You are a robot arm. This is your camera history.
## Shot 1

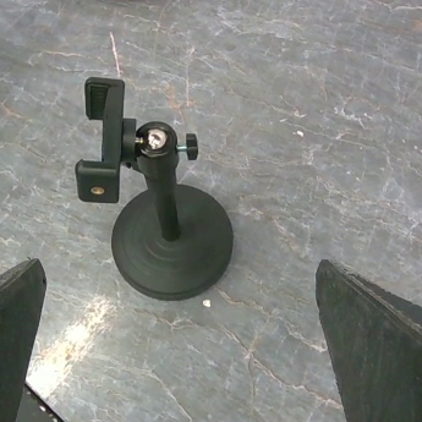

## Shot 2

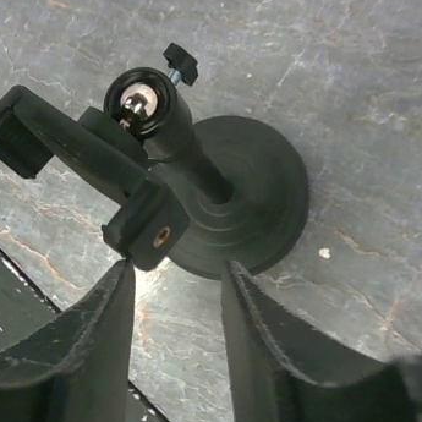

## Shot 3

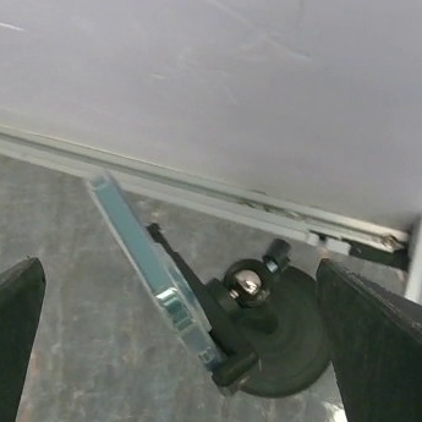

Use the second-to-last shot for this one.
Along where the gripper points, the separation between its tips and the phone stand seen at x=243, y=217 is 0.12 m.
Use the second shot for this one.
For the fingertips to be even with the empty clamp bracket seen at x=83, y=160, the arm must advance 0.03 m.
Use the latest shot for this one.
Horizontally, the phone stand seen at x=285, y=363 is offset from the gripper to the right.
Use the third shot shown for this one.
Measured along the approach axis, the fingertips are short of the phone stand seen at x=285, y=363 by 0.07 m.
